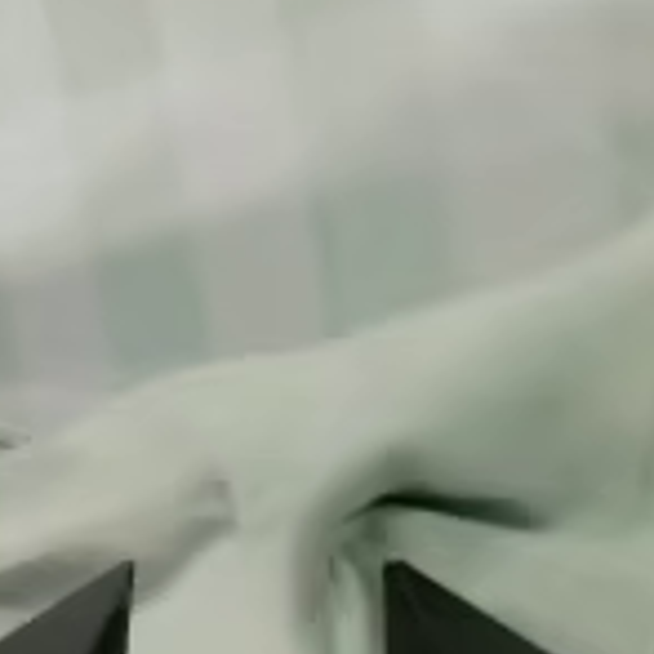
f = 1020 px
In three-dimensional space, how far apart are the surface at (162, 122) and the surface at (153, 122) (m)?
0.003 meters
What's the z-distance of the surface at (238, 220) from the camera (m)?
0.295 meters
Estimate depth: the surface at (642, 95). (Unit: m)
0.237 meters
Could you estimate how far the surface at (153, 122) is from the camera (m)?
0.303 meters
